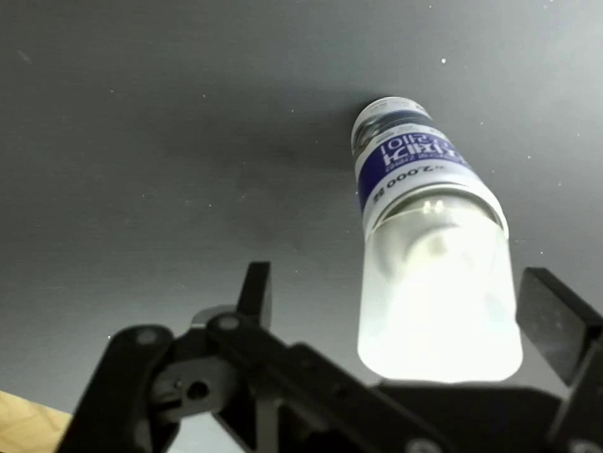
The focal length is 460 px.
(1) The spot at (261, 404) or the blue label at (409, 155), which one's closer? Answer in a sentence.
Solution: Between the blue label at (409, 155) and the spot at (261, 404), the one that comes first in depth is the spot at (261, 404).
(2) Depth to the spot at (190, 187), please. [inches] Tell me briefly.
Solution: The spot at (190, 187) sits 14.9 in from the camera.
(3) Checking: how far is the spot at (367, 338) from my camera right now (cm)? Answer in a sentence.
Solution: The spot at (367, 338) lies at roughly 18.3 cm from the camera.
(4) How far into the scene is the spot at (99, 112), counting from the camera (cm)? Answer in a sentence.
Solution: From the viewpoint of this photo, the spot at (99, 112) is 35.3 cm away.
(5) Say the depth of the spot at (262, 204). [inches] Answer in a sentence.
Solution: The spot at (262, 204) has a depth from the camera of 15.1 in.
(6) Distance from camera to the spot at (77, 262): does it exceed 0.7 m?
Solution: no
